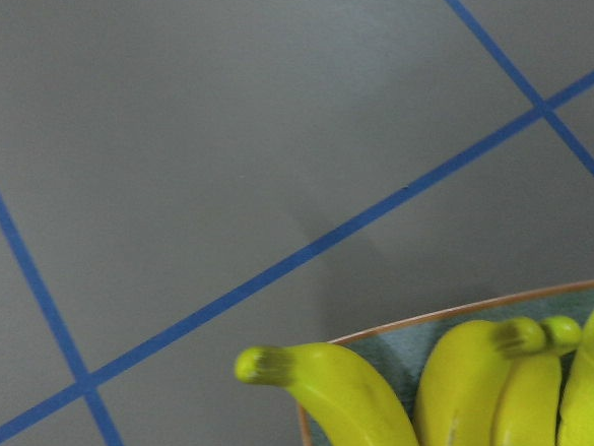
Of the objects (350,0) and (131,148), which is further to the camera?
(350,0)

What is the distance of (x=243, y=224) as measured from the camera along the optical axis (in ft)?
1.152

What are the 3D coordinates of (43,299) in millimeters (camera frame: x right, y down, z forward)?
(-180, 54, 336)

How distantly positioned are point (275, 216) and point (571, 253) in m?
0.220

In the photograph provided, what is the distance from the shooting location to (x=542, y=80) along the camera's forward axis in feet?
1.259

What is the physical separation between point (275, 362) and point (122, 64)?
0.948 feet

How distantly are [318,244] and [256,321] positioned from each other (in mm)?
71

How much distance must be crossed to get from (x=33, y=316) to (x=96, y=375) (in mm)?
63

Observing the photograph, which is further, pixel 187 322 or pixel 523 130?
pixel 523 130

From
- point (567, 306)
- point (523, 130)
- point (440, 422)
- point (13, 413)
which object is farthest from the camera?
point (523, 130)

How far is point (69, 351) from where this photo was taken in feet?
1.072

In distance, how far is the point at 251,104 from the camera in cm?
37.8

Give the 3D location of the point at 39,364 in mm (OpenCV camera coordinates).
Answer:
(-177, 97, 324)

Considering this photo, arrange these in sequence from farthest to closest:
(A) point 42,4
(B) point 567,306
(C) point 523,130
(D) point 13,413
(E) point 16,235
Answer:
1. (A) point 42,4
2. (C) point 523,130
3. (E) point 16,235
4. (D) point 13,413
5. (B) point 567,306

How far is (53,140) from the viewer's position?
36.9 cm

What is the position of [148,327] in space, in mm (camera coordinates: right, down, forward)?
(-104, 73, 331)

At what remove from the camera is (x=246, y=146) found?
368 millimetres

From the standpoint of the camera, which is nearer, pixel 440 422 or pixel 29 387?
pixel 440 422

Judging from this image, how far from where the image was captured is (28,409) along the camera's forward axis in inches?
12.46

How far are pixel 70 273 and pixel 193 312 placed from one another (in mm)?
94

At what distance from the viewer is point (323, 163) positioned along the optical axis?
36.4 cm

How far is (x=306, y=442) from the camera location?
0.839 ft

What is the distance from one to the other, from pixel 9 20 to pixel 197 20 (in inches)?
6.21
